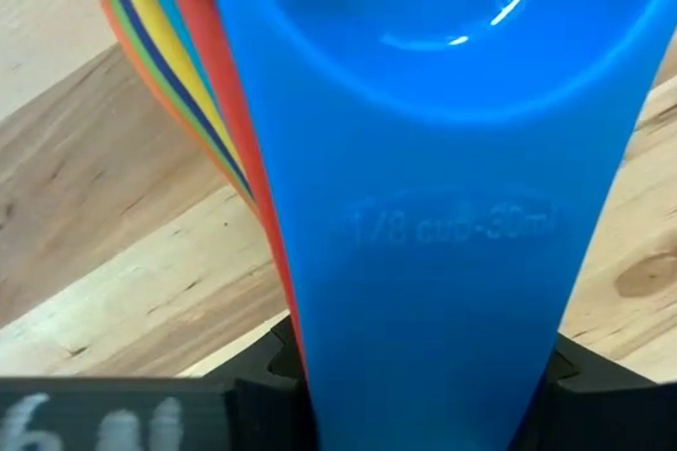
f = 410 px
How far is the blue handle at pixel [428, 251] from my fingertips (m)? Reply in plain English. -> Straight-line range from the fingertips to the blue handle at pixel [428, 251]: 0.065 metres.
